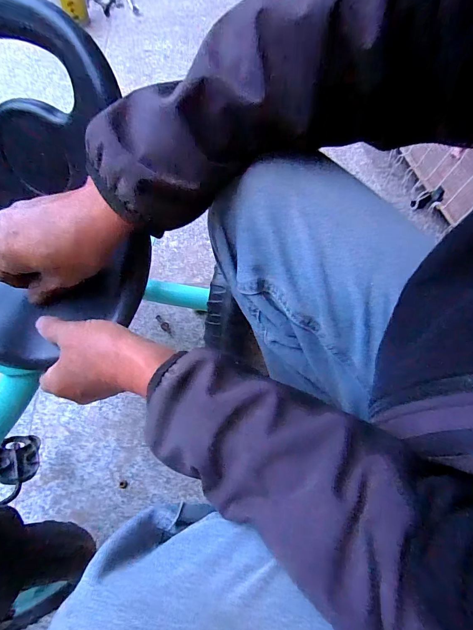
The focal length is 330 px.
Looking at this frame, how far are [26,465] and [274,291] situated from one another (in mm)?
432

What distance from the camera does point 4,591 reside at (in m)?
0.265

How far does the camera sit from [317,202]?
0.895 feet

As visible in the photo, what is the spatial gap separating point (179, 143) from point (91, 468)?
19.48 inches

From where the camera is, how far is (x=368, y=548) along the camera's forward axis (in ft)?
0.549

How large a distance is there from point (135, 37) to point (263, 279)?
1448 mm

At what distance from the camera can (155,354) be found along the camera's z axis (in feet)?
0.827

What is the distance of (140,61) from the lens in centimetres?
120.4

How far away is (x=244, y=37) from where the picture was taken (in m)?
0.217

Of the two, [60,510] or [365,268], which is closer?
[365,268]

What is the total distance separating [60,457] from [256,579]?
45.8cm

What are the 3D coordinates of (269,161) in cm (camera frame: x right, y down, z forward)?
(2.5, -11.5, 26.5)

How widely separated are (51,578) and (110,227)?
34.6 centimetres

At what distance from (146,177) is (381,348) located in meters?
0.203

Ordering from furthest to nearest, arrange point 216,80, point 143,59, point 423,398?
point 143,59 > point 216,80 > point 423,398

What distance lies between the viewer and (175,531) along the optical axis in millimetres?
214

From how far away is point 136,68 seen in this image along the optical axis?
1.183 meters

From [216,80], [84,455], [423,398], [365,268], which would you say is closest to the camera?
[423,398]

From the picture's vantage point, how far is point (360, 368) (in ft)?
1.002

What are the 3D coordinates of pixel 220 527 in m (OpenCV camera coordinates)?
(-0.010, 0.137, 0.203)

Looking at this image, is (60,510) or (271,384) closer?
(271,384)

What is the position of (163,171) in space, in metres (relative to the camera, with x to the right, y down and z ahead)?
(-0.049, -0.094, 0.227)

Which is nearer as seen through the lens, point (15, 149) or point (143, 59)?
point (15, 149)
